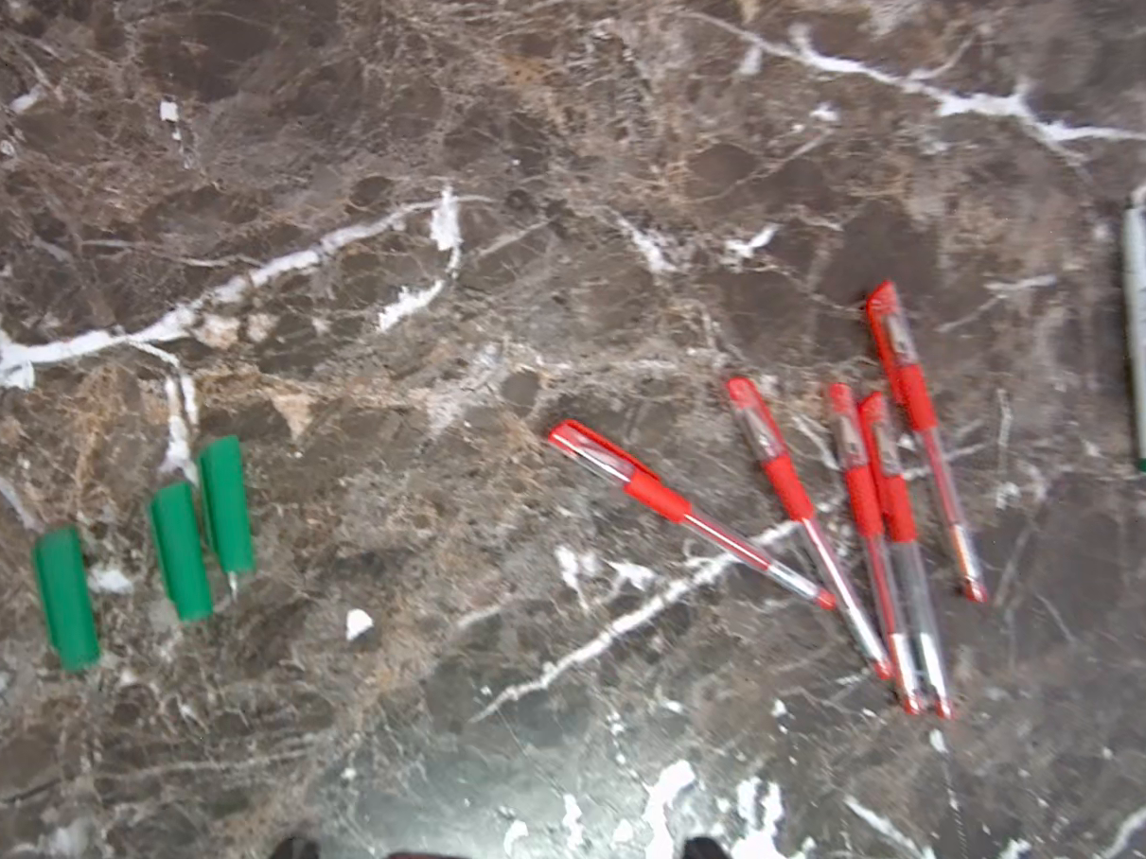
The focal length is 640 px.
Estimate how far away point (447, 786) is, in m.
0.24
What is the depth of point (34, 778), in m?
0.21
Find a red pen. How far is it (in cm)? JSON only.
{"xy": [887, 315], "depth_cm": 28.6}
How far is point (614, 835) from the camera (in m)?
0.26
